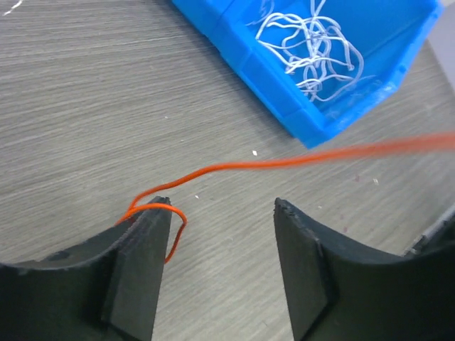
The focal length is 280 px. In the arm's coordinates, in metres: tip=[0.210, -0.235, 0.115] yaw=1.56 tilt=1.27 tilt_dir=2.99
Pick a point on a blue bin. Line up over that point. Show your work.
Blue bin: at (389, 30)
Going straight down, the gripper lands at: (171, 231)
Error right in the picture ≈ 0.253 m
Error up in the picture ≈ 0.271 m
Picture right, in the arm's axes = (cos(yaw), sin(yaw)) = (cos(1.56), sin(1.56)) = (0.011, 1.000)
Picture up, in the arm's axes = (-sin(yaw), cos(yaw)) = (-1.000, 0.011)
Move = error right × picture right + error up × picture up = 0.253 × (0.011, 1.000) + 0.271 × (-1.000, 0.011) = (-0.268, 0.256) m
Target = tip + move = (0.210, -0.235) + (-0.268, 0.256) = (-0.058, 0.021) m
Distance to move = √((-0.268)² + 0.256²) = 0.371 m
Lined up to begin with (within 0.02 m)? 0.371 ≥ 0.02, so no
